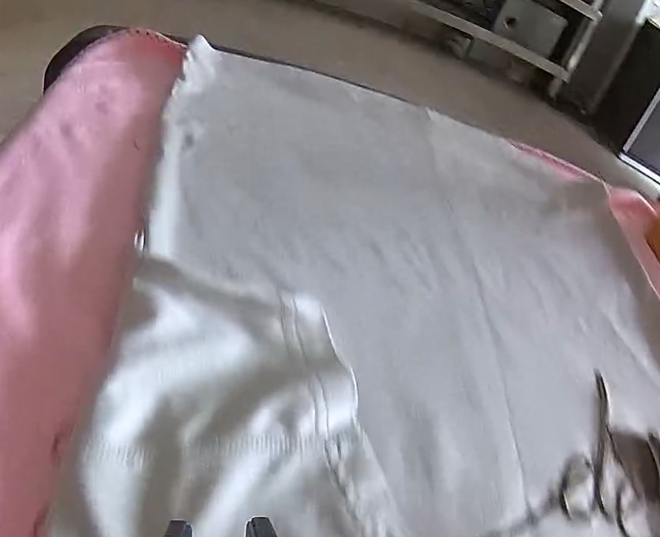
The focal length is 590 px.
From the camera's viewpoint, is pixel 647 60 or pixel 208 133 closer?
pixel 208 133

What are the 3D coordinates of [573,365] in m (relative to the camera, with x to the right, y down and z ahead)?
(0.146, 0.050, 0.327)

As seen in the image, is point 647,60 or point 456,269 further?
point 647,60

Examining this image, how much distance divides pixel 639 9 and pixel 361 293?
7.749 ft

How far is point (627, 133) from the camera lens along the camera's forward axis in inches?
83.39

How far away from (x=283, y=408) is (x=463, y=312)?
138 mm

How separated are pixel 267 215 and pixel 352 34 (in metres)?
1.866

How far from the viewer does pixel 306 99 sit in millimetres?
466

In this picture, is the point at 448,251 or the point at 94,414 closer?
the point at 94,414

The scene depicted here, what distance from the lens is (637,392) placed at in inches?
13.27

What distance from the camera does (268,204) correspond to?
335 millimetres

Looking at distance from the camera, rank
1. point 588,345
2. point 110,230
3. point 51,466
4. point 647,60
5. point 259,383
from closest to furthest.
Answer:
point 51,466 → point 259,383 → point 110,230 → point 588,345 → point 647,60

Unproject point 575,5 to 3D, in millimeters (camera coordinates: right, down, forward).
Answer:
(966, -1044, 1982)

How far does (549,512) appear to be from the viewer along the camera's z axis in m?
0.236

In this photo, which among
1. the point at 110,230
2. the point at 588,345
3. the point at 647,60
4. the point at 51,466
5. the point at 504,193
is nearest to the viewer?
the point at 51,466

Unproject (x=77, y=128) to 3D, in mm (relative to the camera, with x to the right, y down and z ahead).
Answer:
(-151, -93, 339)

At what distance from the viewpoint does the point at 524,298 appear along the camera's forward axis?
359 mm

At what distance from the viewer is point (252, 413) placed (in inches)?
8.41

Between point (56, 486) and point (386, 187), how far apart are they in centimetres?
29.0

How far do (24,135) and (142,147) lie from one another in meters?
0.073

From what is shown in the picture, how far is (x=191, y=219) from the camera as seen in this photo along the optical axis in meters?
0.300

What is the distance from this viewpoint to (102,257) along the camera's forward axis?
26.1 centimetres

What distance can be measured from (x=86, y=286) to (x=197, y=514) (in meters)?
0.119
